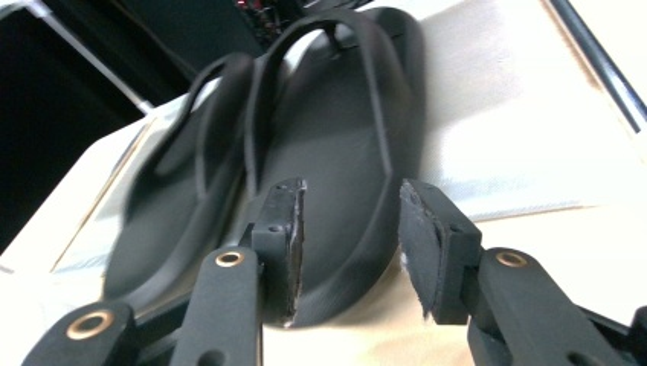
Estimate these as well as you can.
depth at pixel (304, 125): 219 mm
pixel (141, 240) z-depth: 220 mm
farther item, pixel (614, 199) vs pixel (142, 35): pixel (142, 35)
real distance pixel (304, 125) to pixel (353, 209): 85 mm
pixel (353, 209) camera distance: 156 mm
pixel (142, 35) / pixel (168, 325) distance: 1692 mm
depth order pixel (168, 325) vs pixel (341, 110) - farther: pixel (341, 110)
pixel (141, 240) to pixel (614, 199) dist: 254 mm
